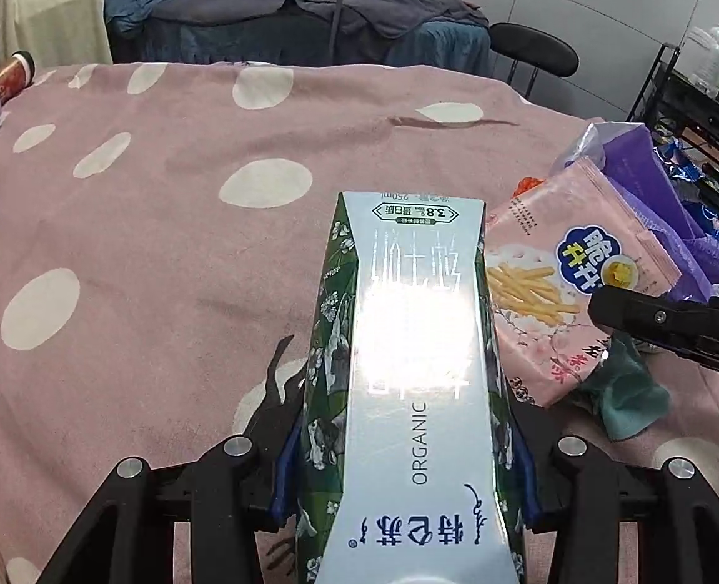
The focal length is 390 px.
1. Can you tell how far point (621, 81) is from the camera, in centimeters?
90.8 centimeters.
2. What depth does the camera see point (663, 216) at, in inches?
7.0 inches.
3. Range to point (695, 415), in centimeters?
15.8 centimeters.
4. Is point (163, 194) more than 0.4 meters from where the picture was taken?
Nope.
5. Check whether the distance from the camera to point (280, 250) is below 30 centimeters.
Yep.
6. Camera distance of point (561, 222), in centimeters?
17.4 centimeters.
